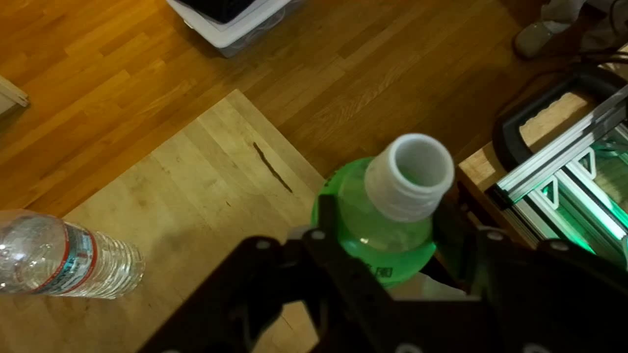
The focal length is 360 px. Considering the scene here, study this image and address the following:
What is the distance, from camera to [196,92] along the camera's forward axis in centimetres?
150.3

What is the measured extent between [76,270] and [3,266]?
5.1 cm

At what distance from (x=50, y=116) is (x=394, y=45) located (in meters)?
1.498

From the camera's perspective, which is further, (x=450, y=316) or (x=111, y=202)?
(x=111, y=202)

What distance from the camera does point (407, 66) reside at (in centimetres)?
157.5

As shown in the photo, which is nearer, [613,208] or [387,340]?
[387,340]

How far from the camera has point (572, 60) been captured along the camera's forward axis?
1.560 metres

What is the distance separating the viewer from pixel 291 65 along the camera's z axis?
1.583 metres

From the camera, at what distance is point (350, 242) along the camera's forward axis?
154 mm

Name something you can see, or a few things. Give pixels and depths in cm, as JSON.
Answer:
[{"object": "floor", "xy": [113, 69], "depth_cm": 155.5}]

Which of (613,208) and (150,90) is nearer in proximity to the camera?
(613,208)

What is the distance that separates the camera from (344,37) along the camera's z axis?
1630mm

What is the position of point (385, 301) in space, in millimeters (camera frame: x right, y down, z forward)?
(16, 29, 86)

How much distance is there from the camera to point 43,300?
396 mm

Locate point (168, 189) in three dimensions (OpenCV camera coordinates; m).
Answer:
(-0.180, 0.015, 0.434)

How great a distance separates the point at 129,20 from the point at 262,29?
2.040 feet

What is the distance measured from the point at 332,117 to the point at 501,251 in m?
1.404

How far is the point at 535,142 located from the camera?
559 millimetres
